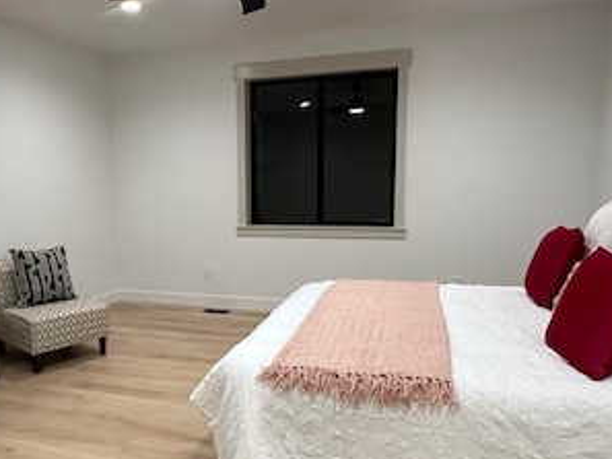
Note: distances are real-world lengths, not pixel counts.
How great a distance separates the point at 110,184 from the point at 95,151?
1.36ft

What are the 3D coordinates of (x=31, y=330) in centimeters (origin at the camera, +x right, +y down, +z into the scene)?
(-188, 69, 306)

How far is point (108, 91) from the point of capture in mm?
5133

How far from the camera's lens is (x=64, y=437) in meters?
2.31

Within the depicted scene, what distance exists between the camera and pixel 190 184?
5.06m

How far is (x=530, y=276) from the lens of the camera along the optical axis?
3.02 m

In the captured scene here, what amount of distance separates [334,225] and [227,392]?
3186mm

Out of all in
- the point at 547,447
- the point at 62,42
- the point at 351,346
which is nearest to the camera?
the point at 547,447

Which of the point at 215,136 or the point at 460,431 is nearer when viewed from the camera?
the point at 460,431

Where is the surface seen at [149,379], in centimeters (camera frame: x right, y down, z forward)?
(-106, 101, 309)

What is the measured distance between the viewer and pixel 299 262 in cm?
489

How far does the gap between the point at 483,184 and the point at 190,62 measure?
3.00 m

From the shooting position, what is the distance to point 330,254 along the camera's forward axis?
4837 millimetres

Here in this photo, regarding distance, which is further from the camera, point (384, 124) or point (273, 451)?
point (384, 124)

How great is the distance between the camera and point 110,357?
11.4 ft

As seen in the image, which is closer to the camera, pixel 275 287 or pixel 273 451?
pixel 273 451

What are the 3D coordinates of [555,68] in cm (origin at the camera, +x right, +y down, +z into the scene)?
(193, -127, 439)

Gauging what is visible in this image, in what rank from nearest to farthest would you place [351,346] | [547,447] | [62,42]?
[547,447]
[351,346]
[62,42]

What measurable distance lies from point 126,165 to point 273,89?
176 cm

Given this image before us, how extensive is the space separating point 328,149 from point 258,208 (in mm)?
921

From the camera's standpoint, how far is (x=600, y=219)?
9.86 ft

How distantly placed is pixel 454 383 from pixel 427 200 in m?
3.14

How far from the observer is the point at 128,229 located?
5.22m
